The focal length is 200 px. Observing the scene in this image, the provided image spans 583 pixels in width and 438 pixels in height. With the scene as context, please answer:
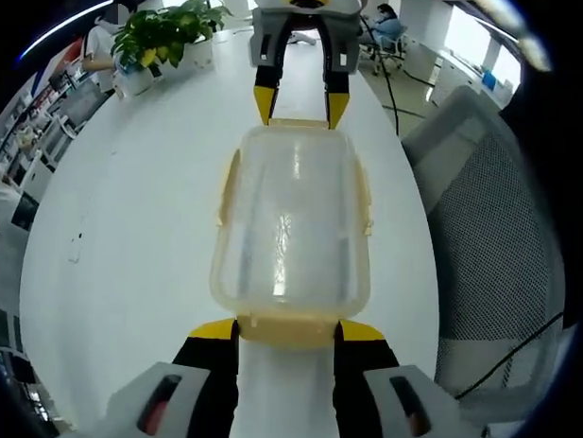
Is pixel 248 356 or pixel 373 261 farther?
pixel 373 261

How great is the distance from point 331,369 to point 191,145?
381 mm

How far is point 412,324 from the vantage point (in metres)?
0.171

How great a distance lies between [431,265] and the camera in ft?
0.659

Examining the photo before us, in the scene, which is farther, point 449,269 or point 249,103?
point 249,103

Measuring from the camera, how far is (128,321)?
17.1 cm

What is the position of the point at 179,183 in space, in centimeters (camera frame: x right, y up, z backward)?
(-16.8, 5.5, -26.3)

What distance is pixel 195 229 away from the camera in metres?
0.229

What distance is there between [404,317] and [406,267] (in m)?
0.059

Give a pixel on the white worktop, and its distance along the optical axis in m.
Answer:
[130,231], 0.230 m

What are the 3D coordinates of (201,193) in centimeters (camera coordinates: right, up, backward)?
(-12.2, 3.6, -25.3)

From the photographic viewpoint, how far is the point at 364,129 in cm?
30.8

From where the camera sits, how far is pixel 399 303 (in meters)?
0.184

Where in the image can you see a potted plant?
(163, 37)

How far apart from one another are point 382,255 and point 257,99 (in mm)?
212

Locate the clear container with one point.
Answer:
(291,226)

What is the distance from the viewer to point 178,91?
431 millimetres

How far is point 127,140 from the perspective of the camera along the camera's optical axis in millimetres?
342

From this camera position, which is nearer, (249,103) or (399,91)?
(249,103)

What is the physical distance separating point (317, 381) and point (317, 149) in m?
0.234
